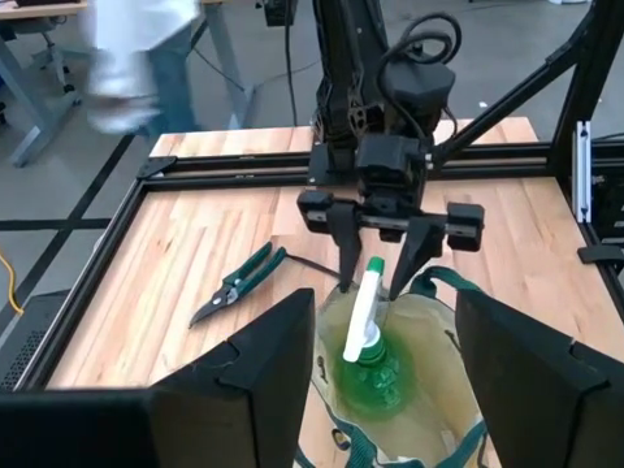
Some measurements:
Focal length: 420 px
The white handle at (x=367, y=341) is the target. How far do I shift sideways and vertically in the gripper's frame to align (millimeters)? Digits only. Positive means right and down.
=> (4, 161)
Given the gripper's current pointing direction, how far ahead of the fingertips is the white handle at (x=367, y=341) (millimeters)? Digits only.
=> 228
